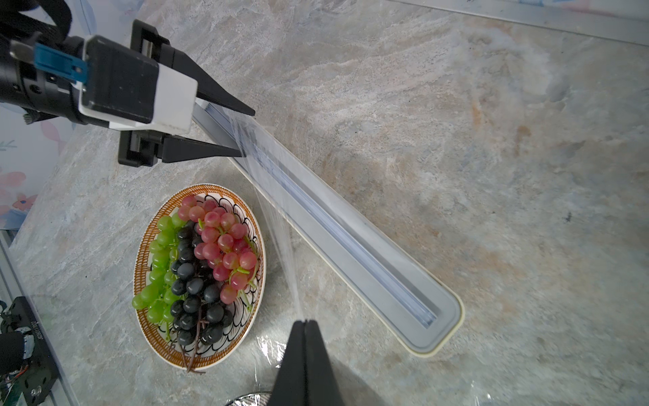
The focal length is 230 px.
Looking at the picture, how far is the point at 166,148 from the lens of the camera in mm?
191

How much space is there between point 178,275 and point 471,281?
0.309 metres

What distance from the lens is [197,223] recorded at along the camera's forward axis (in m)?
0.288

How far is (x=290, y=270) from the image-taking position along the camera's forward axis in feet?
0.900

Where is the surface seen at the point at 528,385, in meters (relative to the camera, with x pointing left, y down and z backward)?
(-0.182, 0.142, -0.189)

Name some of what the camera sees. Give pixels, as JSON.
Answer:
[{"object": "long cream box", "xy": [351, 239]}]

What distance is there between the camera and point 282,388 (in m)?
0.061

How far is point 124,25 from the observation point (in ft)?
1.827

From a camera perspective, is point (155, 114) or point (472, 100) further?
point (472, 100)

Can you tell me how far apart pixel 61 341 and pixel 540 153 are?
2.394 ft

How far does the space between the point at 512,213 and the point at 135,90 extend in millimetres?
305

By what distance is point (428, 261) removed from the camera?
231 millimetres

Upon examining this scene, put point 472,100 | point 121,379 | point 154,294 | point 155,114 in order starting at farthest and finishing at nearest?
point 121,379 → point 154,294 → point 472,100 → point 155,114

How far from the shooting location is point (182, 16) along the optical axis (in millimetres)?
448

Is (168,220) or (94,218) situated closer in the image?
(168,220)

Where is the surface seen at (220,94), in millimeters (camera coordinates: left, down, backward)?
(82, -93, -209)

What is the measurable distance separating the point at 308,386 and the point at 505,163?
26.7cm

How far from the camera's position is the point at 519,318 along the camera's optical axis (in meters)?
0.199
